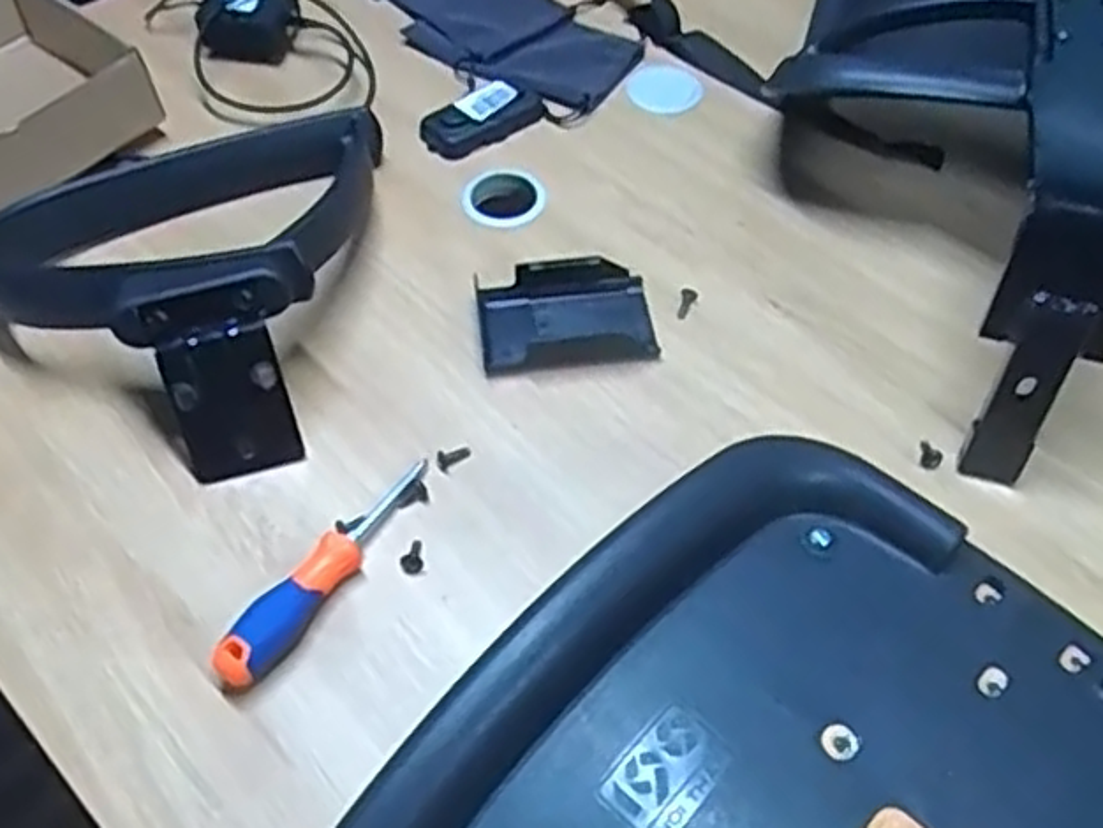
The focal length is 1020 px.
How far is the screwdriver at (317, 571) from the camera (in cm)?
62.8
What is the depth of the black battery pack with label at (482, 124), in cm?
88.4
